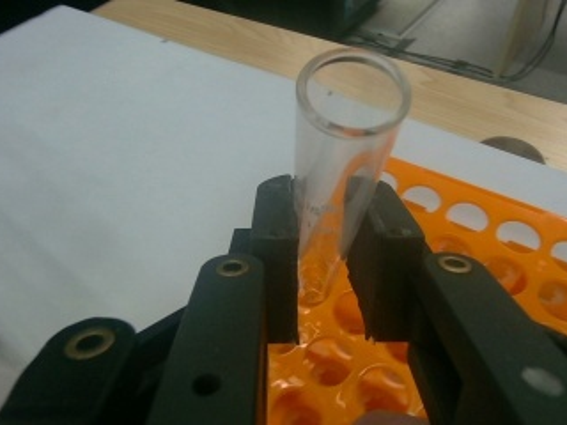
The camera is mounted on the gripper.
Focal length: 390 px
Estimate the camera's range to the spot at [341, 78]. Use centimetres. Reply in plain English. Seen from the camera, the spot at [341, 78] lies at a depth of 7.1 centimetres.
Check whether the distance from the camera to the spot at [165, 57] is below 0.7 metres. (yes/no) Yes.
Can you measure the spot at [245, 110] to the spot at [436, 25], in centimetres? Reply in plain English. The distance separating the spot at [245, 110] and the spot at [436, 25] is roughly 161.2 centimetres.
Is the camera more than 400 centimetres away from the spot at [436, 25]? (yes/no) No.
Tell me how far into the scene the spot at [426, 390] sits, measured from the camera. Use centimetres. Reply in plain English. The range from the camera to the spot at [426, 390] is 7.3 centimetres.
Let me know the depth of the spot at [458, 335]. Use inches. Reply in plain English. Measured from the camera, the spot at [458, 335] is 2.3 inches away.
